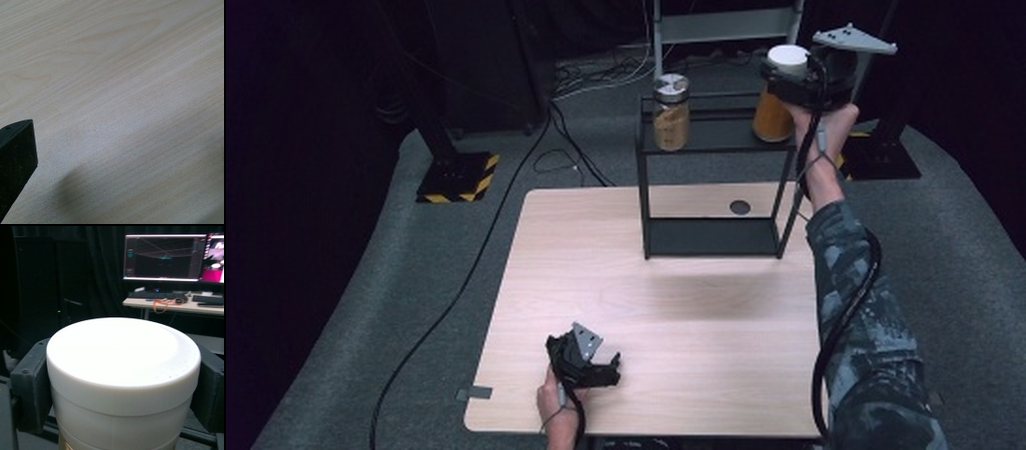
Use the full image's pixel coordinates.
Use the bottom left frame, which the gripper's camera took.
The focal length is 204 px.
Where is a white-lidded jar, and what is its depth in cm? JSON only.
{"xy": [123, 380], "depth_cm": 6.2}
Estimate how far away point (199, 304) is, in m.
1.46
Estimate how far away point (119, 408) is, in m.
0.06
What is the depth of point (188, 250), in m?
1.65
